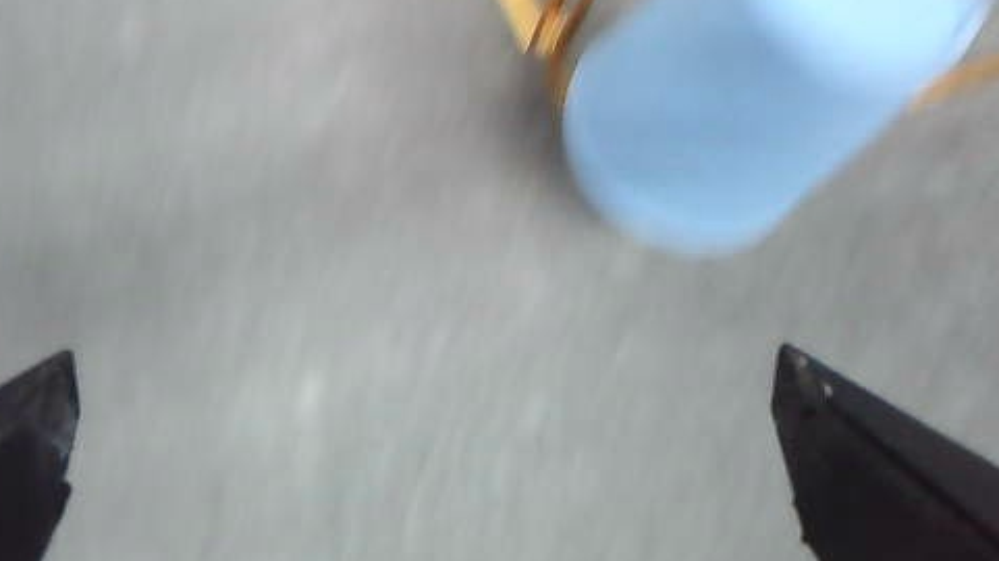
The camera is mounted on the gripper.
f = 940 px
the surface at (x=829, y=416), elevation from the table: 24.2 cm
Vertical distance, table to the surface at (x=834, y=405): 24.2 cm
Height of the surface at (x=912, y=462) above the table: 25.2 cm
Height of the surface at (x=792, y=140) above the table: 11.0 cm
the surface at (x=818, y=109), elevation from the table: 12.6 cm
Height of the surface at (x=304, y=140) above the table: 0.0 cm
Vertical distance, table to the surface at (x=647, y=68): 8.8 cm
